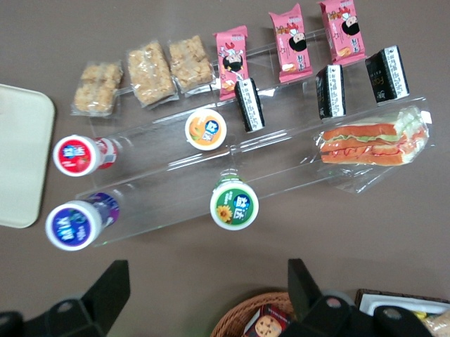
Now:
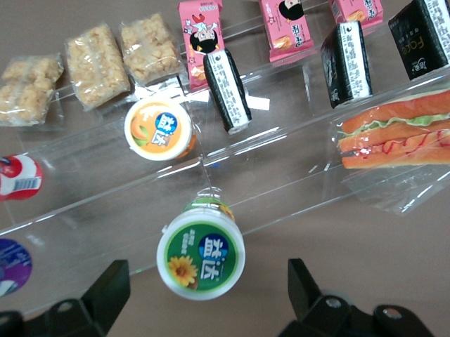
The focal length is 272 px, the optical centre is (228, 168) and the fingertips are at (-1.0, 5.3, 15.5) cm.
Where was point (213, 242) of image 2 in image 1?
[242, 199]
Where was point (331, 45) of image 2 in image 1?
[322, 77]
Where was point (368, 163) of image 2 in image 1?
[335, 160]
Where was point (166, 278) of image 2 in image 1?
[214, 217]
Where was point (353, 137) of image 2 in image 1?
[328, 143]
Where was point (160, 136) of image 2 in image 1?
[207, 135]
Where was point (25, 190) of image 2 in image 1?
[108, 162]
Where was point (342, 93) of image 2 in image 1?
[326, 111]
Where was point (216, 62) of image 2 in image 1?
[244, 86]
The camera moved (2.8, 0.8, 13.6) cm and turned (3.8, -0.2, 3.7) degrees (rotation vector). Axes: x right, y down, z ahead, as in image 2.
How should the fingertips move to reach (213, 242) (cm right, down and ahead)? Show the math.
Match in image 1: (242, 199)
Lens distortion: small
Without the rotation = (242, 199) rotated by (-3.8, 0.2, -3.7) degrees = (246, 216)
Parallax in x = 246 − 213 = 33 px
Pixels from centre = 246 − 228 = 18 px
Depth = (focal length × move right − pixels from centre × move ahead) ÷ parallax = (272 × 2.8 − 18 × 13.6) ÷ 33 = (761.6 − 244.8) ÷ 33 = 516.8 ÷ 33 = 15.7 cm
Right of the camera = (x − centre x) × depth ÷ focal length = (213 − 228) × 15.7 ÷ 272 = -0.9 cm
Down from the camera = (y − centre y) × depth ÷ focal length = (242 − 168) × 15.7 ÷ 272 = 4.3 cm
From the fingertips = (right, down, depth) − fingertips = (-0.9, 4.3, 15.7) − (-1.0, 5.3, 15.5) = (0.1, -1.0, 0.2) cm
Between the fingers? maybe
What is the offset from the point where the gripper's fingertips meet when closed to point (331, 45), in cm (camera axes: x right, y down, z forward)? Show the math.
Match in image 1: (322, 77)
Lens distortion: small
Without the rotation = (322, 77) rotated by (-3.8, 0.2, -3.7) degrees = (316, 91)
Parallax in y = 91 − 45 = 46 px
Pixels from centre = 91 − 168 = -77 px
Depth = (focal length × move down − pixels from centre × move ahead) ÷ parallax = (272 × 0.8 − (-77) × 13.6) ÷ 46 = (217.6 − (-1047.2)) ÷ 46 = 1264.8 ÷ 46 = 27.5 cm
Right of the camera ≈ 10.6 cm
Down from the camera ≈ -12.7 cm
From the fingertips = (right, down, depth) − fingertips = (10.6, -12.7, 27.5) − (-1.0, 5.3, 15.5) = (11.6, -18.0, 12.0) cm
Between the fingers? no
